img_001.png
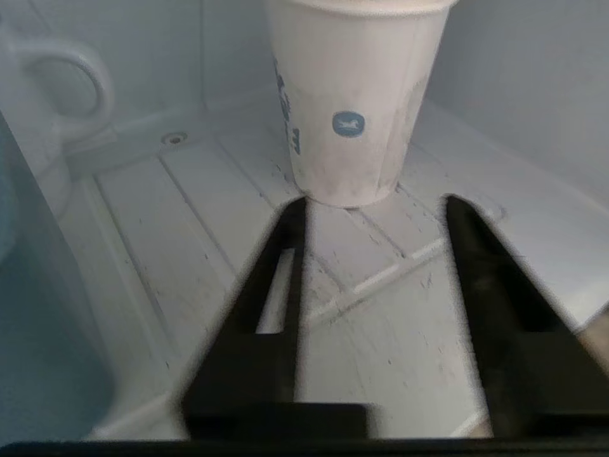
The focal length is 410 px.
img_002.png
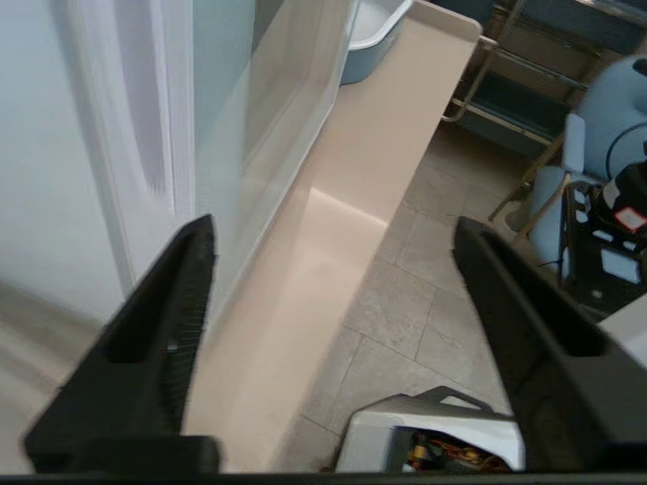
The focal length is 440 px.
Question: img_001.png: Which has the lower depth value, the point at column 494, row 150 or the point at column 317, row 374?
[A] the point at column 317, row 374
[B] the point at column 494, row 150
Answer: A

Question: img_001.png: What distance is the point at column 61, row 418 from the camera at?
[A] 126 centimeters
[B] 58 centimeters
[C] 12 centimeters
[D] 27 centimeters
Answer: C

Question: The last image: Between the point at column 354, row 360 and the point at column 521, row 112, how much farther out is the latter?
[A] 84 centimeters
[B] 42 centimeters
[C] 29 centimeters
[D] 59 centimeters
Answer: D

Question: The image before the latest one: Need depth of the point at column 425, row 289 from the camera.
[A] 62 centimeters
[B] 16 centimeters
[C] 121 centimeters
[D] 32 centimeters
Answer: B

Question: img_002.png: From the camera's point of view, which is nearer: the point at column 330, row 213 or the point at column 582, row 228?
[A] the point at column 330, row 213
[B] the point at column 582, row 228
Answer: A

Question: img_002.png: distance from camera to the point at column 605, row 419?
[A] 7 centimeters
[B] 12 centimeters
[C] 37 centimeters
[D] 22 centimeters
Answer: A

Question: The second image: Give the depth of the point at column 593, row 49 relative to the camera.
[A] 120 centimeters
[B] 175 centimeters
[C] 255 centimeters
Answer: B

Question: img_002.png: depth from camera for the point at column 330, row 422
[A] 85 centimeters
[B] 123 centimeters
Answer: B

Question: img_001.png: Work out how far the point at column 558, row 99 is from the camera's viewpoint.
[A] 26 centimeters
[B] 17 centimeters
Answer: B

